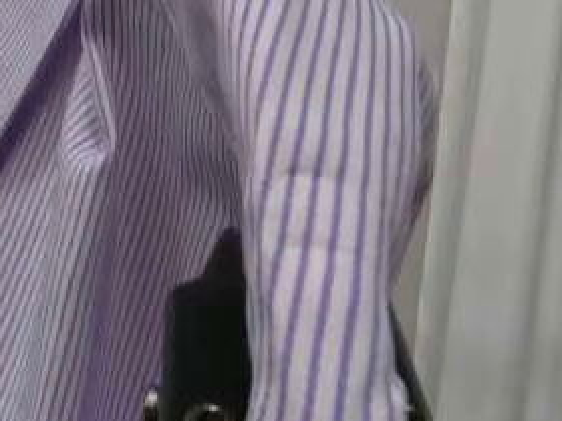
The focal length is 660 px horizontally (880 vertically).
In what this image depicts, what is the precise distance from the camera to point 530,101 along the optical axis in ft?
2.066

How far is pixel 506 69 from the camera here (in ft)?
2.154

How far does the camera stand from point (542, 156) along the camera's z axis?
613 mm

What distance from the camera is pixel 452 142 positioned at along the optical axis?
0.695 meters

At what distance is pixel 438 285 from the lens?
2.230 ft

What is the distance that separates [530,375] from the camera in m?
0.587

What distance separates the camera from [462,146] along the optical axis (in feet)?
2.246

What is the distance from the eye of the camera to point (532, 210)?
0.611m
